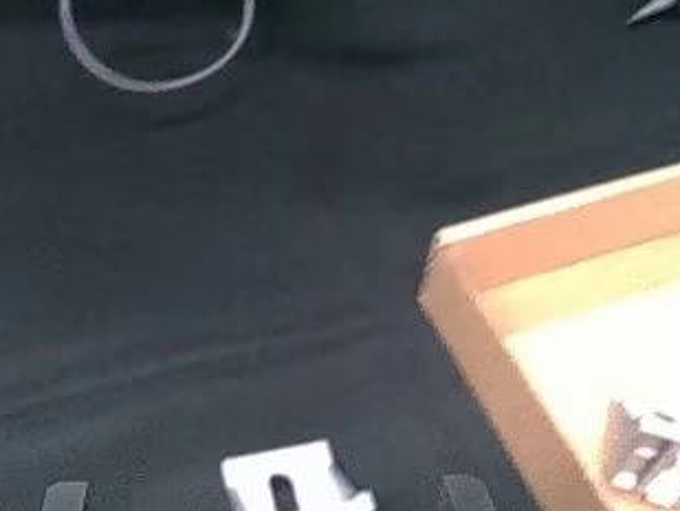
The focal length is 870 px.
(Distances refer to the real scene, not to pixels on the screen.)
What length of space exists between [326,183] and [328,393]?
0.334ft

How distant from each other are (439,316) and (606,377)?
0.063 m

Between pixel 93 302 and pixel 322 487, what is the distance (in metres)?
0.112

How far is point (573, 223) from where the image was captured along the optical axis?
1.126 ft

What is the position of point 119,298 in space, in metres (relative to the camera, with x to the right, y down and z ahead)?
(-0.085, 0.017, 0.329)

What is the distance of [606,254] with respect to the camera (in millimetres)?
371

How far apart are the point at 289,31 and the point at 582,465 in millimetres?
263

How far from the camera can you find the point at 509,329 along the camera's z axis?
1.124 ft

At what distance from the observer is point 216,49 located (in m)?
0.426

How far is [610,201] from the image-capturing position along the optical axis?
34.3 centimetres

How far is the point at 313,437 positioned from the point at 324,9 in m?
0.244

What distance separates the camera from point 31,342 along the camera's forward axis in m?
0.311

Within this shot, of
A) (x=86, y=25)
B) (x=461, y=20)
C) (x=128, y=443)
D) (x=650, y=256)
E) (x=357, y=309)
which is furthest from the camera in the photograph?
(x=461, y=20)

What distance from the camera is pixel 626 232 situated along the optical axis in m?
0.364

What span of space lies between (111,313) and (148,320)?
1.5cm

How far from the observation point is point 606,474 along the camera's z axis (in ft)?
1.007

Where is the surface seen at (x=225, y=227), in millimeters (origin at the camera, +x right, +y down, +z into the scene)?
(-48, -11, 357)

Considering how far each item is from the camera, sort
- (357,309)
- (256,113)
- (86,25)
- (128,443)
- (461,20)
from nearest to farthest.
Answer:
(128,443), (357,309), (256,113), (86,25), (461,20)

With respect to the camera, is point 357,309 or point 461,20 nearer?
point 357,309

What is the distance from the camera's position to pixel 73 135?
37.8 cm

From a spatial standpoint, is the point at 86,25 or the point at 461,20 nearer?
the point at 86,25

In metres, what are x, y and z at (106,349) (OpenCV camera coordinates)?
(-0.086, 0.035, 0.315)

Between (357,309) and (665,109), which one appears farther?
(665,109)
